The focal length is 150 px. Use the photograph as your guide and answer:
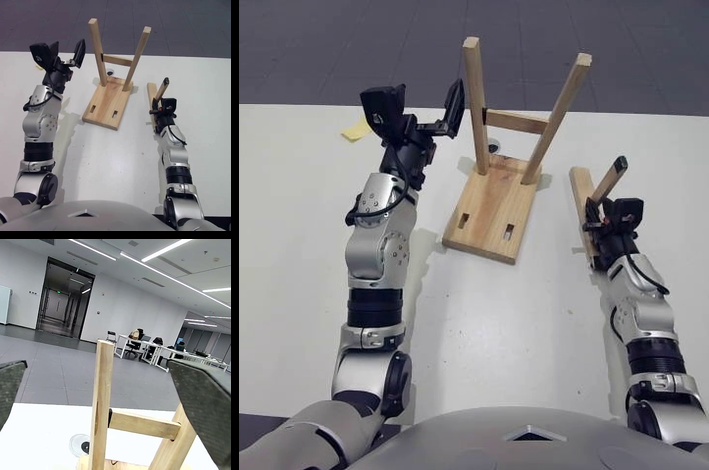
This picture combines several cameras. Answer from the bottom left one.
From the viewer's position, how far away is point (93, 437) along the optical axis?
0.615ft

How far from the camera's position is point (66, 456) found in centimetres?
30.7

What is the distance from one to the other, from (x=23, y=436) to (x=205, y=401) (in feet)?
1.294

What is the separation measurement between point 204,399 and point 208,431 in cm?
1.6

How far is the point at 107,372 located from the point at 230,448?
0.123m

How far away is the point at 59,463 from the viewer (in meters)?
0.291

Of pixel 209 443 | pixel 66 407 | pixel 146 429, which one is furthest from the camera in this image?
pixel 66 407

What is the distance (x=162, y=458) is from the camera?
249mm

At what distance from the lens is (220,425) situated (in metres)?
0.068

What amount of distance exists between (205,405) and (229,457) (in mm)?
22

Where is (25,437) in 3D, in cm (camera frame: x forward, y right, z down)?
(32.2, -20.9, 19.4)

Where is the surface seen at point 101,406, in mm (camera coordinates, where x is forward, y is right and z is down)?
(178, -17, 65)

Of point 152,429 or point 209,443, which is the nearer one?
point 209,443

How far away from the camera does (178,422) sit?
0.806 feet

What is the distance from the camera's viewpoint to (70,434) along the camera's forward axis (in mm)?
369

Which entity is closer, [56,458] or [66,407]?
[56,458]

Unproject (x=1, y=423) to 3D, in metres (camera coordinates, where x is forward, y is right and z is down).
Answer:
(0.076, -0.063, 0.039)

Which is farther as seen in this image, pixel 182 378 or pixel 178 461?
pixel 178 461

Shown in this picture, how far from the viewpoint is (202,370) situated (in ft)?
0.247

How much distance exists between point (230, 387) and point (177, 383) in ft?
0.091

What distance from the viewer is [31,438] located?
32.2 centimetres

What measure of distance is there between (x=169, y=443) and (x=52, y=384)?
1799mm

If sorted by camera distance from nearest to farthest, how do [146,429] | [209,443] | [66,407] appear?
[209,443], [146,429], [66,407]
